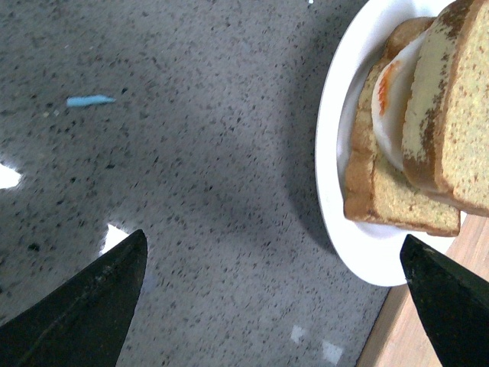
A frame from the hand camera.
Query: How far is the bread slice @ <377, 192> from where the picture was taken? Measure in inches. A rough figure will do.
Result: About 7 inches
